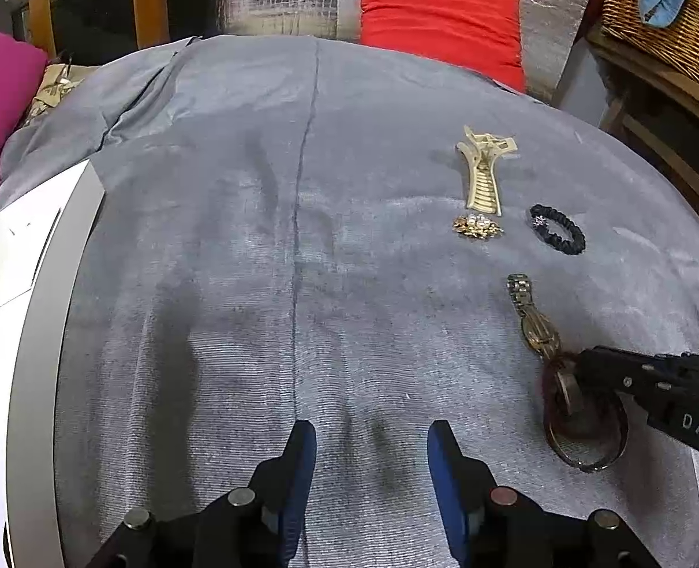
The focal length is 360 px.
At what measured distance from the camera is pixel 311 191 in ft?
0.966

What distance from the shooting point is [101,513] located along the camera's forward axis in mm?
118

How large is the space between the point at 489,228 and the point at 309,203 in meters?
0.144

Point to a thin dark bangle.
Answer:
[594,458]

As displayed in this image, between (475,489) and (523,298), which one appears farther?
(523,298)

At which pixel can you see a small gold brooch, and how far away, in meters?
(477, 227), 0.260 meters

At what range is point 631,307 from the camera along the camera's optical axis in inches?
8.83

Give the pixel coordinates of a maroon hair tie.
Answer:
(557,400)

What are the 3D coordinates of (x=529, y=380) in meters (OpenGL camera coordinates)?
(0.104, -0.053, -0.181)

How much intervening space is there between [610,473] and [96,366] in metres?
0.313

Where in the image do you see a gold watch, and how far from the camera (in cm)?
[534, 319], 20.8 cm

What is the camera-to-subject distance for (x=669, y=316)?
0.216 m

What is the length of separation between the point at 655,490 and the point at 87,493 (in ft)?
1.100

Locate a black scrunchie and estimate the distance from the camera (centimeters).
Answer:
[557, 231], 27.8 centimeters

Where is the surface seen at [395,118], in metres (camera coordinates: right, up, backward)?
(0.056, 0.217, -0.425)

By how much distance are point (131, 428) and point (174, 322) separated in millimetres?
67

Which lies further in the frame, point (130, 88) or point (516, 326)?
point (130, 88)

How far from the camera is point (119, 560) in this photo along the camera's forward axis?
4.5cm

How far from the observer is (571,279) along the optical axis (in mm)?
238

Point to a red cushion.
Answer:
(438,13)

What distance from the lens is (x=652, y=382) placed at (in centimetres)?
11.0

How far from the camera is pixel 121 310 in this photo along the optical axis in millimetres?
197

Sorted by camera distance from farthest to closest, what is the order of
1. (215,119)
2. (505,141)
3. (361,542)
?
(215,119) → (505,141) → (361,542)
